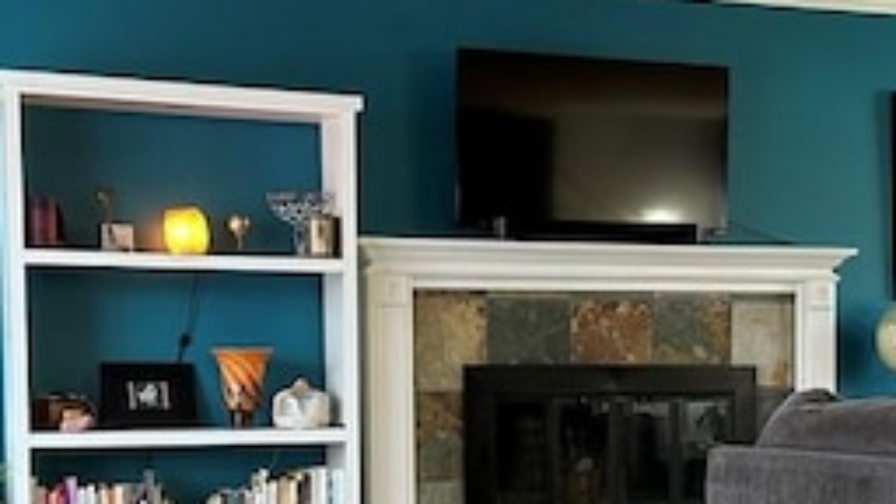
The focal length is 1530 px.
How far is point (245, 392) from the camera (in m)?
4.887
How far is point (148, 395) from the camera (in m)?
4.855
